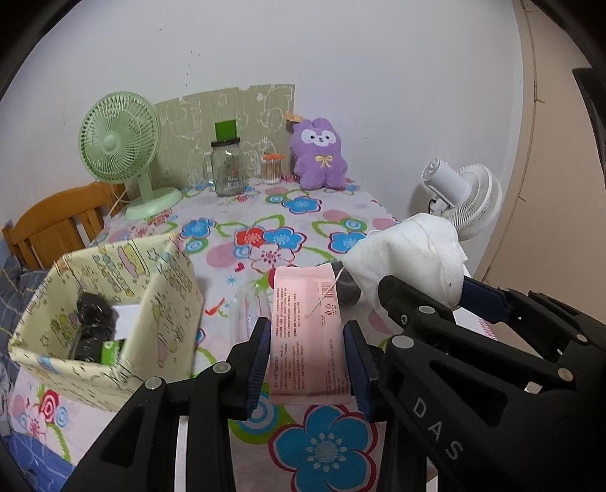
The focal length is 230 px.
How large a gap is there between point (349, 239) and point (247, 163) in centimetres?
43.3

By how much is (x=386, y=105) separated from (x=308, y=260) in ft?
1.982

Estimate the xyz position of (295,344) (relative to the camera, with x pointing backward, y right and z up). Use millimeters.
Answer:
(-113, -5, -41)

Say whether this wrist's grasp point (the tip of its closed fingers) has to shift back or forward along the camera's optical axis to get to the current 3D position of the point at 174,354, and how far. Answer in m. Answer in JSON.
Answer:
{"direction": "forward", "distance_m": 0.026}

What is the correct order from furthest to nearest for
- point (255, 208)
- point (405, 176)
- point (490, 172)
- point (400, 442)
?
point (405, 176) → point (490, 172) → point (255, 208) → point (400, 442)

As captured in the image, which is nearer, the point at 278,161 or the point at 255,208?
the point at 255,208

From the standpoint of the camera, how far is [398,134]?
25.24 inches

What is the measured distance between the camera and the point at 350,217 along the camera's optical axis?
439 mm

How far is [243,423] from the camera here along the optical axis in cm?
15.6

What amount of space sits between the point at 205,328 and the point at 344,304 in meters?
0.160

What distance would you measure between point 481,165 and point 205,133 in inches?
34.04

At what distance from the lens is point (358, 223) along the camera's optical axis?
42.0 centimetres

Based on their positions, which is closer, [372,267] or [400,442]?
[400,442]

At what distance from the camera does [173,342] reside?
16.0 centimetres

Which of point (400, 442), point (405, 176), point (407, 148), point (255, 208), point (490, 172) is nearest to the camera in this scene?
point (400, 442)

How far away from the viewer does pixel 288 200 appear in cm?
50.4

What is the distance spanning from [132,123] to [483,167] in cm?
95.8

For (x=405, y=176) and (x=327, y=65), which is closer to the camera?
(x=327, y=65)

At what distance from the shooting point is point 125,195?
1.858 ft

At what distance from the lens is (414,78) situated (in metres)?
0.516

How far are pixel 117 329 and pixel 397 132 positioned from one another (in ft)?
2.812

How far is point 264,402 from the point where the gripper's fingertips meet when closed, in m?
0.100

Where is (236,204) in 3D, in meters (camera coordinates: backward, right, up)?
(-0.491, -0.153, 0.132)

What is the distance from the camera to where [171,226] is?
422 mm

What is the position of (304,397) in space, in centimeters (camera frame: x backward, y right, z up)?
(-9.5, 0.0, -6.1)

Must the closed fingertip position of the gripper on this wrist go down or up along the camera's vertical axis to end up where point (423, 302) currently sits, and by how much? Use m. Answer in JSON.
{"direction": "up", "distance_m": 0.017}

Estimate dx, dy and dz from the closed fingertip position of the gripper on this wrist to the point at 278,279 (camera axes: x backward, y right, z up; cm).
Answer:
(-1.5, -1.6, 2.6)
